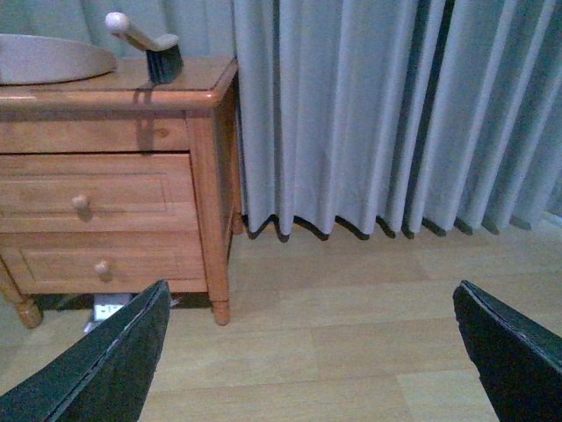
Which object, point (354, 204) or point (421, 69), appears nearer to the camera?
point (421, 69)

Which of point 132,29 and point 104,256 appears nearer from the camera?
point 132,29

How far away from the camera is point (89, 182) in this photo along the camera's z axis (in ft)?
1.936

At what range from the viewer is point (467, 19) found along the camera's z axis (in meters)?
0.748

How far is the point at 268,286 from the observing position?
925 mm

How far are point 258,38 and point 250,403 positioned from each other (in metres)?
0.743

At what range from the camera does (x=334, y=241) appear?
1085 millimetres

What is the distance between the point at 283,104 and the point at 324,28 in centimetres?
18.6

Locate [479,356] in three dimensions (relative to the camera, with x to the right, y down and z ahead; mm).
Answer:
(51, 36, 89)

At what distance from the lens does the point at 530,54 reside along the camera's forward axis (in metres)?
0.770

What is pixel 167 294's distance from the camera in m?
0.101

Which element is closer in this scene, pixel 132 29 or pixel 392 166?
pixel 132 29

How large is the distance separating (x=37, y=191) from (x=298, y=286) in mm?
614

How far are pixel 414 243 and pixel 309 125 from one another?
19.85 inches

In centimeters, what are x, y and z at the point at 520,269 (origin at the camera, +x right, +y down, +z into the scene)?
(66.9, 15.2, 96.9)

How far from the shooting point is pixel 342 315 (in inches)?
33.04

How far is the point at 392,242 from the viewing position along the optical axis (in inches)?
42.43
